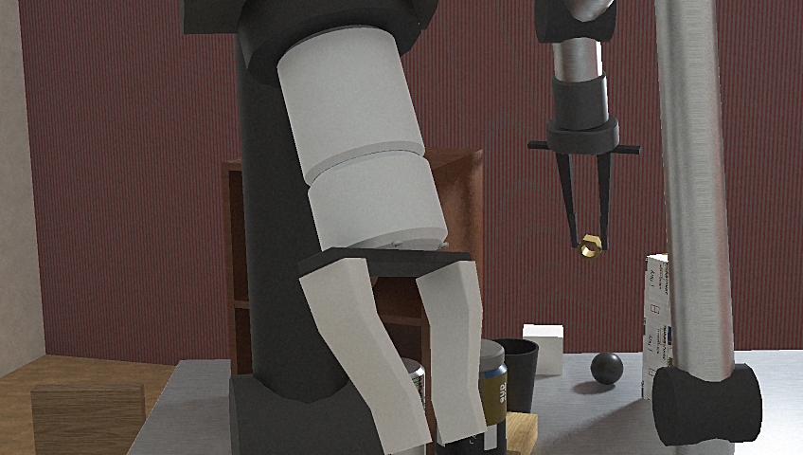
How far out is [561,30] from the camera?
1169 mm

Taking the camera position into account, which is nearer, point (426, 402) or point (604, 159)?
point (426, 402)

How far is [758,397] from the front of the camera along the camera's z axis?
0.926 metres

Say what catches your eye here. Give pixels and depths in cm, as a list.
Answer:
- block [547, 347]: 141.4 cm
- nut [587, 253]: 132.2 cm

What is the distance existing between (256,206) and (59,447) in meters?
2.100

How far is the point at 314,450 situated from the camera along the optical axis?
871 millimetres

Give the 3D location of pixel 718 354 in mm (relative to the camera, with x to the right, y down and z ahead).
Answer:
(262, 105, 932)

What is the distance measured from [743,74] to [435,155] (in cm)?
266.3

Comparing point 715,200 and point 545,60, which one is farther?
point 545,60

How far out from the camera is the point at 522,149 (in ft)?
12.666

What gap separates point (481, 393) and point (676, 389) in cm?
18.9

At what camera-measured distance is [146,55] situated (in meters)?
4.202

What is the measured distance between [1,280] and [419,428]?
4128 mm

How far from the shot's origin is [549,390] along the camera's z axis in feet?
4.480

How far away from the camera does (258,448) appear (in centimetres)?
86.2

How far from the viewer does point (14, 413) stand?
392.9 centimetres

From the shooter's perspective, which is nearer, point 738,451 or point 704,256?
point 704,256

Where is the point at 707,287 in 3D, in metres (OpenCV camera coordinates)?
(0.254, 0.050, 0.935)
